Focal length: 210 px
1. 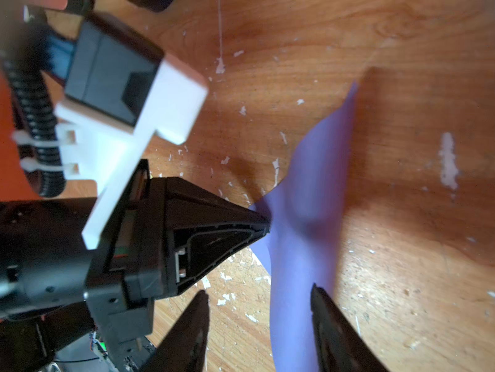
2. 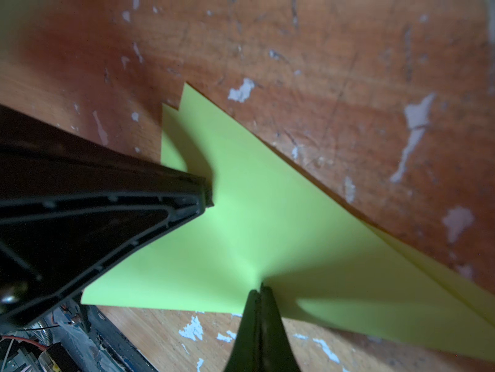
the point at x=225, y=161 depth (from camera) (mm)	86
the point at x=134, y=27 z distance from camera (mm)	90
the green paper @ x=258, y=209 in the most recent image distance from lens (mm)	84
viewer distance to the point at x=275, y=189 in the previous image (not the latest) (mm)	165
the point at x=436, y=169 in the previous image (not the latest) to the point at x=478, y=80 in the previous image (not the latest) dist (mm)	43
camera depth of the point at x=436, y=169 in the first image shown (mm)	107
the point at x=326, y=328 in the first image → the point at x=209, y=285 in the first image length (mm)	173
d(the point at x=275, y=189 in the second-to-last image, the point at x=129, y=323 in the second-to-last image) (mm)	116
